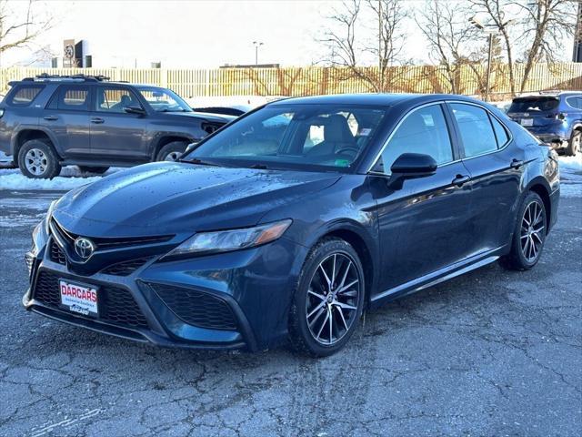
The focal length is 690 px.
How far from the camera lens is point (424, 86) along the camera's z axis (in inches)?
1316

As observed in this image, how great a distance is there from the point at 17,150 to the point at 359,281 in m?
9.59

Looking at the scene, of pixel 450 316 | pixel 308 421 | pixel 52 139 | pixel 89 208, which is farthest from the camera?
pixel 52 139

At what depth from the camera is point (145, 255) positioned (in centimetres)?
359

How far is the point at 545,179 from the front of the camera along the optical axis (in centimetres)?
617

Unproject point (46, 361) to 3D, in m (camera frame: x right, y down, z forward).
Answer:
(-1.42, 0.83, 4.02)

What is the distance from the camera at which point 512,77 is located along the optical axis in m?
34.2

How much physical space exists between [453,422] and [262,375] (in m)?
1.08

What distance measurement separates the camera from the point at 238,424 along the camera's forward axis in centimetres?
330

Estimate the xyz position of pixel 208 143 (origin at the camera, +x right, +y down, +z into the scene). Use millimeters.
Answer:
(-635, -579, 5336)

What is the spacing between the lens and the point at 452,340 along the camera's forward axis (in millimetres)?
4504

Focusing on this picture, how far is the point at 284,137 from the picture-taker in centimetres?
498

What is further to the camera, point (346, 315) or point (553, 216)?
point (553, 216)

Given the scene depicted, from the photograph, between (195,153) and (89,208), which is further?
(195,153)

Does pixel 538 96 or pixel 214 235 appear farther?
pixel 538 96

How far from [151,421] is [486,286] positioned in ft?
11.1

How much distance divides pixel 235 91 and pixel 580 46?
22.3 m

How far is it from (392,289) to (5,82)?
31016 millimetres

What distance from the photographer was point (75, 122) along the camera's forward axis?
1190 cm

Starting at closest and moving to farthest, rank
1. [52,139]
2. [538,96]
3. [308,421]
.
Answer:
1. [308,421]
2. [52,139]
3. [538,96]

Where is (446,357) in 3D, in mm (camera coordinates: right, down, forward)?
(948, 843, 4203)

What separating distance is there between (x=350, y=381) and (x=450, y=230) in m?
1.61

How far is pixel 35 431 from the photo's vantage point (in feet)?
10.5
